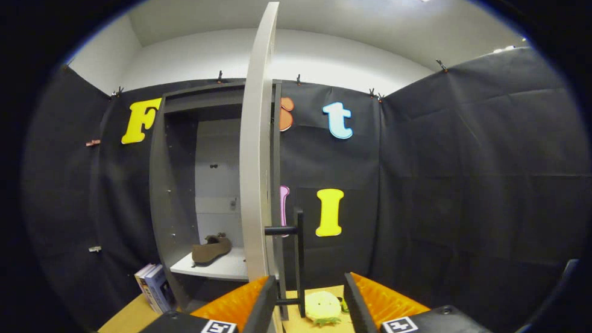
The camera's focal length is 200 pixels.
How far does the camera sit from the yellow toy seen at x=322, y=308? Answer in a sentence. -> The camera sees the yellow toy seen at x=322, y=308 at a depth of 47.6 cm.
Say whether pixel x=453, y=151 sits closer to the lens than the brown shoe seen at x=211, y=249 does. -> no
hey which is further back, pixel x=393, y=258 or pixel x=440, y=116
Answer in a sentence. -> Given pixel x=393, y=258 and pixel x=440, y=116, the farther one from the lens is pixel x=393, y=258.
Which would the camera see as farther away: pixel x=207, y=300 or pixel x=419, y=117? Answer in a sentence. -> In terms of distance to the camera, between pixel x=207, y=300 and pixel x=419, y=117 the larger belongs to pixel x=419, y=117.
